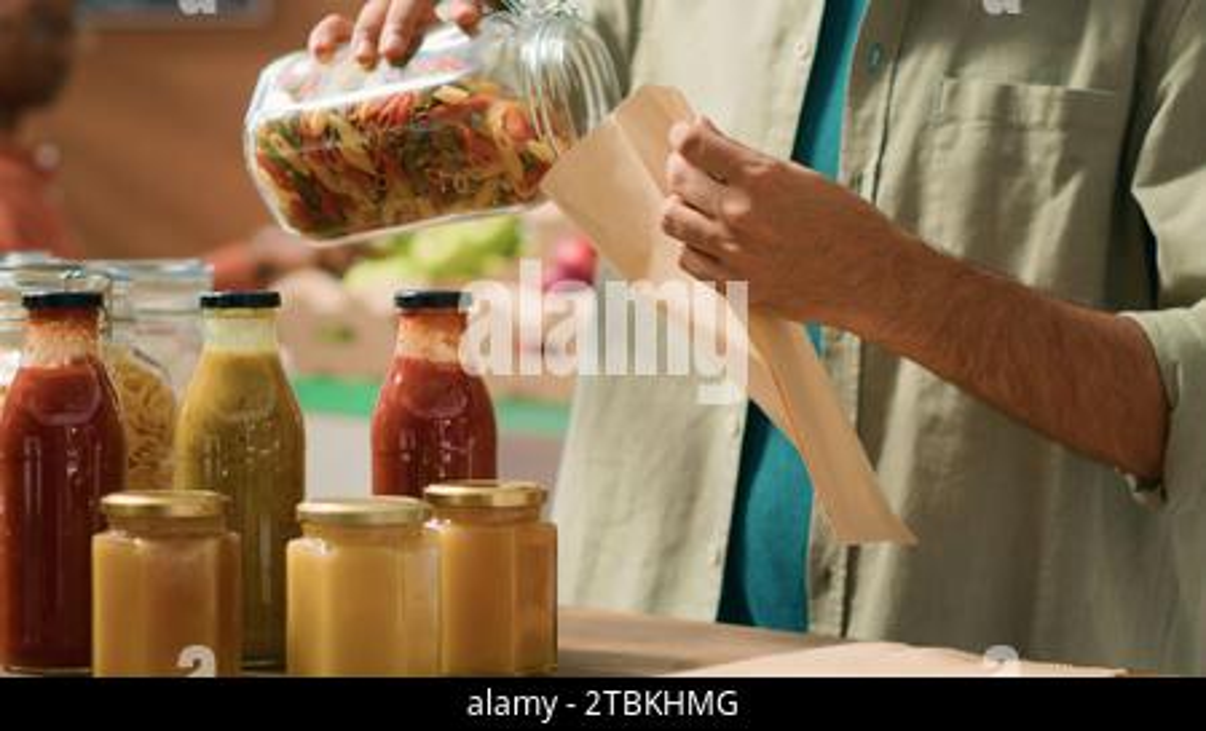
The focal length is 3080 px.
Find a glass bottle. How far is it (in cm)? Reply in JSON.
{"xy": [247, 451], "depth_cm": 165.5}
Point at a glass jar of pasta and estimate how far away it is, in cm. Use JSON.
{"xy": [138, 392], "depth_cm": 172.8}
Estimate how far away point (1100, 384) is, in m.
1.865
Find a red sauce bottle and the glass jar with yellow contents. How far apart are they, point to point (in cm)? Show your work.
Red sauce bottle: at (432, 402), depth ≈ 167.3 cm
Glass jar with yellow contents: at (497, 579), depth ≈ 161.5 cm
Gap across the image ≈ 9.9 cm
Depth gap = 167.3 − 161.5 = 5.8 cm
Straight-line distance = √(gap across the image² + depth gap²) = √(9.9² + 5.8²) = 11.5 cm
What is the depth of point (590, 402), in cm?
211.3
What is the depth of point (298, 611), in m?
1.569
